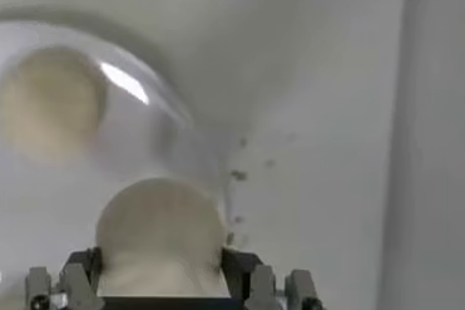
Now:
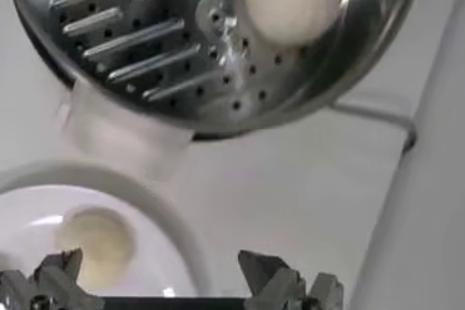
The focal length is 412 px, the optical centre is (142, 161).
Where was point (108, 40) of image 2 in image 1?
out of view
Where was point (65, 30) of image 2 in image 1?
out of view
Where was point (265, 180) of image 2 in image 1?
out of view
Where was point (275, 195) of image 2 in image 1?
out of view
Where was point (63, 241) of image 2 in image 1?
[9, 108]
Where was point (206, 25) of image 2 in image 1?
out of view
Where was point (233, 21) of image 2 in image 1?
out of view
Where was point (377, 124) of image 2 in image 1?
out of view
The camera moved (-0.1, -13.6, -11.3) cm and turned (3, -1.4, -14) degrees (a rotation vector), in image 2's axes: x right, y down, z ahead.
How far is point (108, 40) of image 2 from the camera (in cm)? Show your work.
Same point in image 1: out of view, so can't triangulate
Depth by eye ≈ 32.3 cm
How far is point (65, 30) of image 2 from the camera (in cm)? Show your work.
Same point in image 1: out of view, so can't triangulate
Depth by eye ≈ 31.8 cm
